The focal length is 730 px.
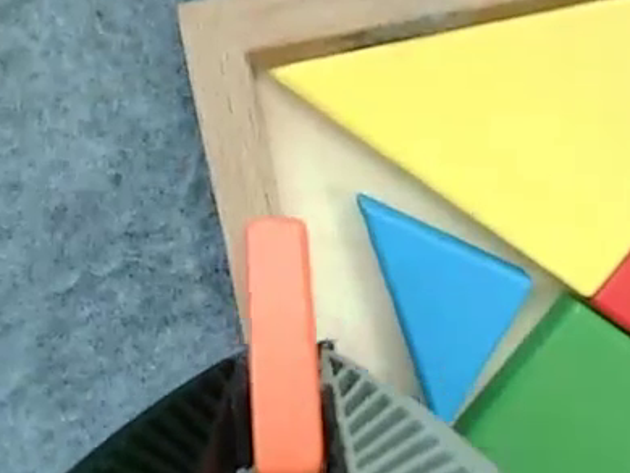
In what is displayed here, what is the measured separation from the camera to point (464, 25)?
0.125 metres

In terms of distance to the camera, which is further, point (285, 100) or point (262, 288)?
point (285, 100)

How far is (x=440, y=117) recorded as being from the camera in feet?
0.412

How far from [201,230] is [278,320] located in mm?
39

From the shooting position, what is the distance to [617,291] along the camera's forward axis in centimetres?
13.1

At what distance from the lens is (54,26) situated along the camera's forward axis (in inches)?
5.30

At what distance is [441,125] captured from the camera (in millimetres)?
126

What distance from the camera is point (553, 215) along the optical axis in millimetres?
128

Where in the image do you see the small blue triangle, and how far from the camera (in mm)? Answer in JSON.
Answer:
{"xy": [445, 307], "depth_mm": 133}

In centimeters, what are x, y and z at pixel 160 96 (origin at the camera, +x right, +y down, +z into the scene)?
(-2.9, -2.6, 13.7)

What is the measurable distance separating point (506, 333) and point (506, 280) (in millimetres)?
14

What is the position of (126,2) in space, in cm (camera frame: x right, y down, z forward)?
(-3.4, -4.2, 13.3)

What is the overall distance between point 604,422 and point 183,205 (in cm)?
8.9

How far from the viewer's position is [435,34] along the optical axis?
12.3cm

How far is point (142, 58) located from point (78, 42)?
0.012 metres

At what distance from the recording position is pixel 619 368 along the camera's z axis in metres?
0.134
